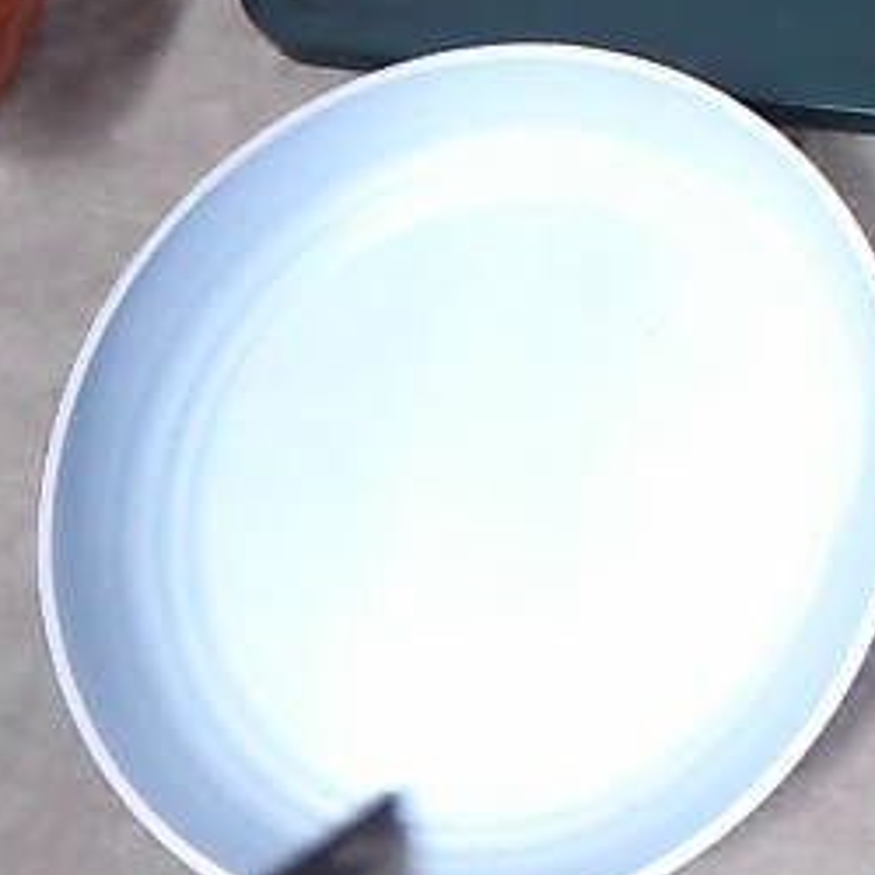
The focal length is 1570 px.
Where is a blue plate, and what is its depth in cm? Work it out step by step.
Location: (484, 481)
Edges: (399, 787), (596, 54)
Span in the image = √((596 - 399)² + (787 - 54)²) = 759 px
Physical span ≈ 16.9 cm
Distance = focal length · physical span / span in the image = 1570 · 16.9 / 759 = 35.0 cm
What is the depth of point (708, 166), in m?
0.361
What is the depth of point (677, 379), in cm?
35.4
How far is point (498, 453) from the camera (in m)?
0.361
